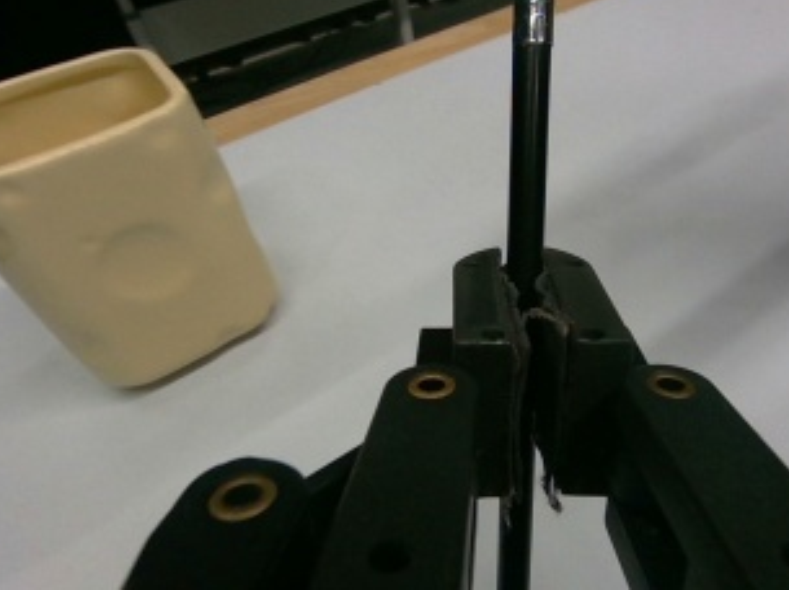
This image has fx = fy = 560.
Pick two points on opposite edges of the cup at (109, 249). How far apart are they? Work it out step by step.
Real size ≈ 13.1 cm
Endpoints: (22, 75), (171, 372)
Size in the image = √((171 - 22)² + (372 - 75)²) = 332 px
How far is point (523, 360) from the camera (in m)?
0.082
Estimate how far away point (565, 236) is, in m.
0.290
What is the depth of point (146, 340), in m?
0.223
